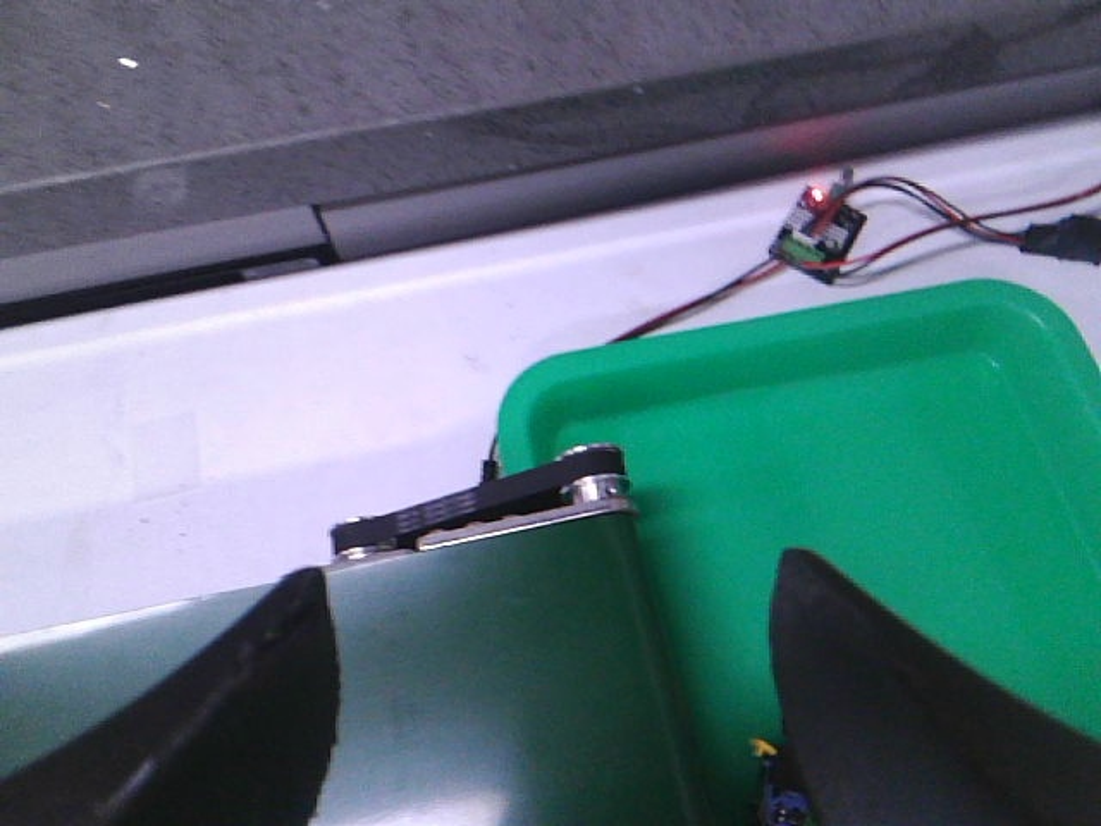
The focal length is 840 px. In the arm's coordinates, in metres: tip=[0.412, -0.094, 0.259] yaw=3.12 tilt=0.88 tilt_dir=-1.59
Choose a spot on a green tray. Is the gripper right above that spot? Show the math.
Green tray: pixel (931, 432)
Going straight down, the gripper lands at: (569, 767)
Offset right in the image: about 0.165 m
Offset up in the image: about 0.141 m
Image right, in the arm's axes = (cos(yaw), sin(yaw)) = (cos(3.12), sin(3.12)) = (-1.000, 0.022)
Image up, in the arm's axes = (-sin(yaw), cos(yaw)) = (-0.022, -1.000)
Move = offset right * image right + offset up * image up = 0.165 * (-1.000, 0.022) + 0.141 * (-0.022, -1.000) = (-0.168, -0.137) m
Goal = tip + move = (0.412, -0.094) + (-0.168, -0.137) = (0.244, -0.231) m
Distance to move = sqrt((-0.168)^2 + (-0.137)^2) = 0.217 m
Lined up (within 0.02 m)? 0.217 >= 0.02, so no
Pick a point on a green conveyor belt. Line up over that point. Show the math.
Green conveyor belt: pixel (498, 670)
Going straight down, the gripper lands at: (569, 767)
Offset right in the image: about -0.023 m
Offset up in the image: about 0.029 m
Image right, in the arm's axes = (cos(yaw), sin(yaw)) = (cos(3.12), sin(3.12)) = (-1.000, 0.022)
Image up, in the arm's axes = (-sin(yaw), cos(yaw)) = (-0.022, -1.000)
Move = offset right * image right + offset up * image up = -0.023 * (-1.000, 0.022) + 0.029 * (-0.022, -1.000) = (0.022, -0.030) m
Goal = tip + move = (0.412, -0.094) + (0.022, -0.030) = (0.434, -0.124) m
Distance to move = sqrt(0.022^2 + (-0.030)^2) = 0.037 m
Lined up before the move (within 0.02 m)? 0.037 >= 0.02, so no
